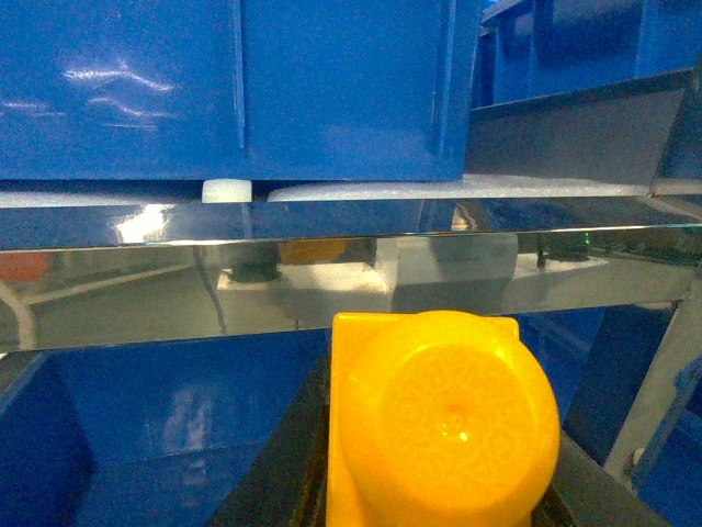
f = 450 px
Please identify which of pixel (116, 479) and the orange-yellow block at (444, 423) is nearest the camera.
the orange-yellow block at (444, 423)
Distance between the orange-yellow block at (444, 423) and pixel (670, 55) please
361mm
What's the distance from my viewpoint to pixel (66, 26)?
184mm
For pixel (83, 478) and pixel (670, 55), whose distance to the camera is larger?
pixel (83, 478)
